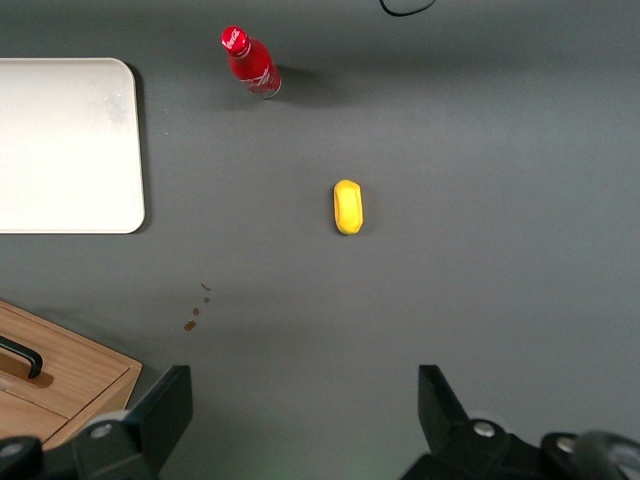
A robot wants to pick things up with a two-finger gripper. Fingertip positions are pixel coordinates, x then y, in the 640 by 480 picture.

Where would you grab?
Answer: [[328, 207], [367, 204]]

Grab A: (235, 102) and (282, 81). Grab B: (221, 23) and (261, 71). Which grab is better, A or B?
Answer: B

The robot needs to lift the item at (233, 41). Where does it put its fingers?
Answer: [[219, 66], [267, 45]]

